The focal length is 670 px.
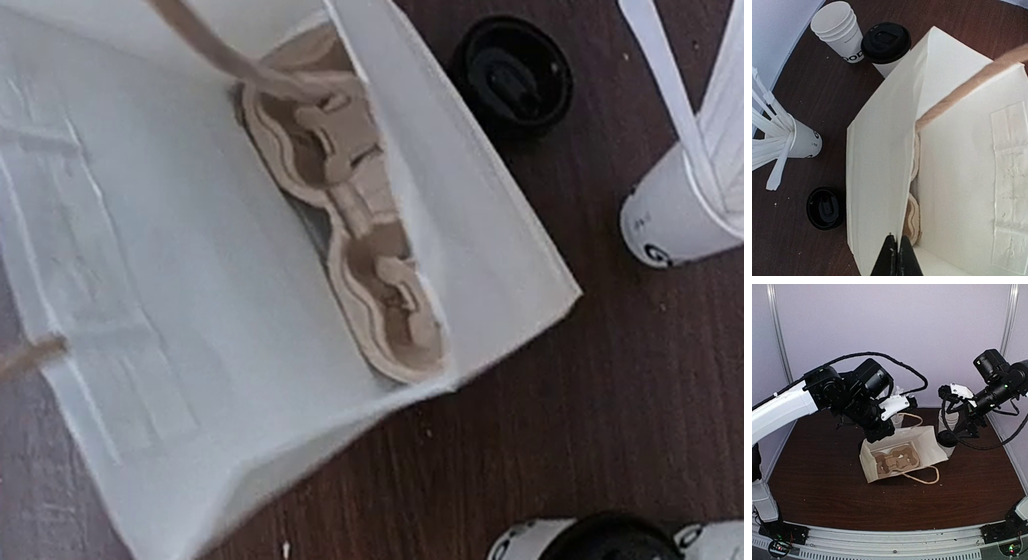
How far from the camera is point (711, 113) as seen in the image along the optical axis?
0.34 m

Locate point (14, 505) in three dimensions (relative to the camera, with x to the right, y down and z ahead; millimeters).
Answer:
(-217, 140, 353)

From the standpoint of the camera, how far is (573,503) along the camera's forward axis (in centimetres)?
40.8

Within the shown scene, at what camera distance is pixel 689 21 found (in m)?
0.53

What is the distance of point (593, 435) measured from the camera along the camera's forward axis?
42.2cm

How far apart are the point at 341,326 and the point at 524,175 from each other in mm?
187

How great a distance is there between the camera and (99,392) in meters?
0.18

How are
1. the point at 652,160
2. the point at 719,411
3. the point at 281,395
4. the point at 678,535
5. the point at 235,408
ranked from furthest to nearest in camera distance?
the point at 652,160 > the point at 719,411 > the point at 678,535 > the point at 281,395 > the point at 235,408

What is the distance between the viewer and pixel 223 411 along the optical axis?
231mm

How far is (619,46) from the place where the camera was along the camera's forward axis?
0.51 metres

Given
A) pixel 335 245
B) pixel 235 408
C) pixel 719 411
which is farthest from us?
pixel 719 411

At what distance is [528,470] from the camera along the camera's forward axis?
41.0cm

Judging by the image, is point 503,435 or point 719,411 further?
point 719,411

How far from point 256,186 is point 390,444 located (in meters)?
0.17

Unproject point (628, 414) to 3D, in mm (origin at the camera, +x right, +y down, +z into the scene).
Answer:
(176, 93, 429)

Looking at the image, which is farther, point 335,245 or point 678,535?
point 678,535

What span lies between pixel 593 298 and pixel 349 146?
201 mm

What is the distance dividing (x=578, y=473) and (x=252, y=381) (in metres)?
0.26

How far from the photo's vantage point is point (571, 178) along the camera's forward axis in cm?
46.7

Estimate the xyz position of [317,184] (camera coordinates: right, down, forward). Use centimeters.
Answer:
(-3.1, -5.4, 37.5)

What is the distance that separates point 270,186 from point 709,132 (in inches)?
10.05

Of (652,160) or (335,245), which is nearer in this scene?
(335,245)

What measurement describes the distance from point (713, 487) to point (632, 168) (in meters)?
0.24
